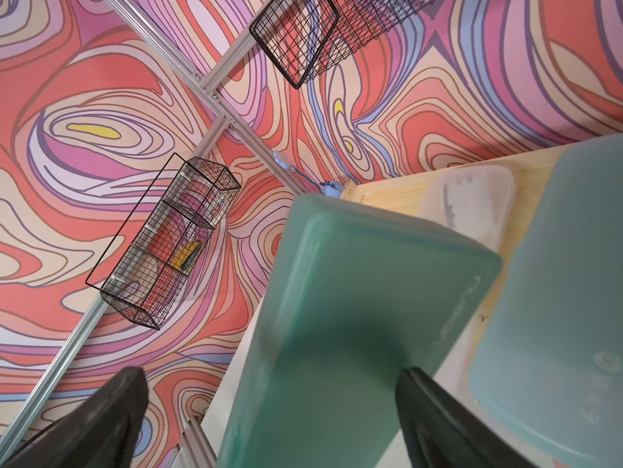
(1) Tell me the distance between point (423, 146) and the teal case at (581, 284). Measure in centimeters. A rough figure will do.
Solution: 45 cm
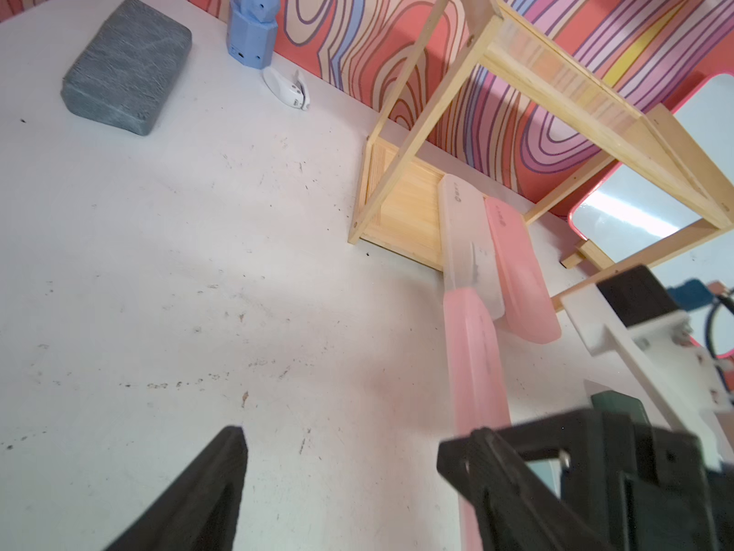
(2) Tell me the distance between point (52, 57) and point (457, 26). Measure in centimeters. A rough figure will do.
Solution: 51 cm
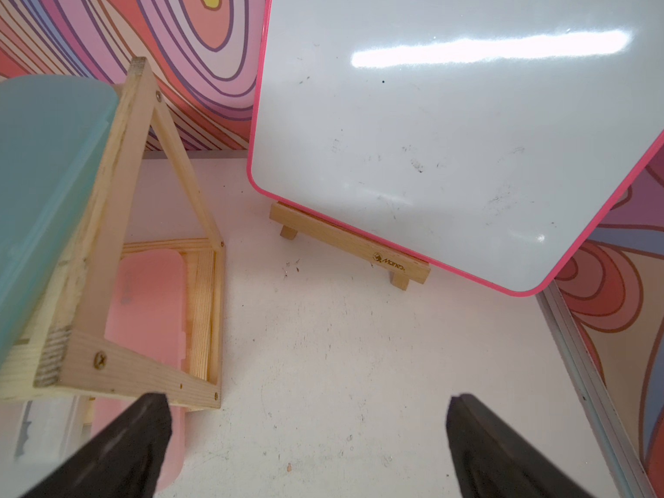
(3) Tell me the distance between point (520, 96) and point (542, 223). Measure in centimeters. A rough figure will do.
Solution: 11 cm
